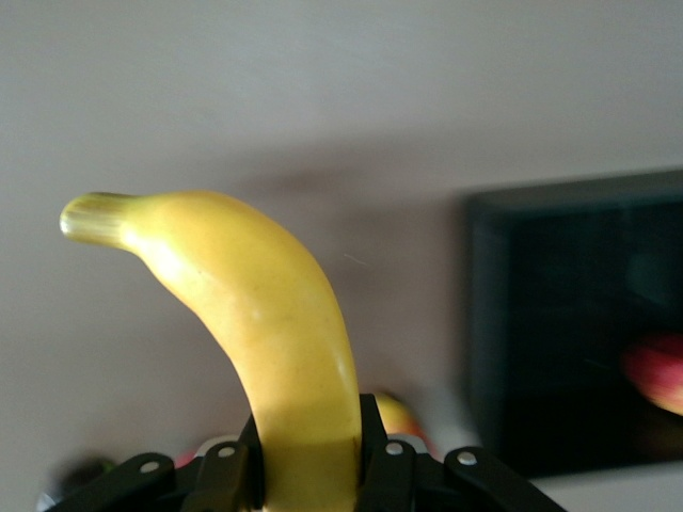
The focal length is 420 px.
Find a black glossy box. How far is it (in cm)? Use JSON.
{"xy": [577, 261], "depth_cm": 37.8}
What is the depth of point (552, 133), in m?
0.33
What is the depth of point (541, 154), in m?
0.34
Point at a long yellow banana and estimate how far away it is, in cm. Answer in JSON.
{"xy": [257, 288], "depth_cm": 11.5}
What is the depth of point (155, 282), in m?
0.36
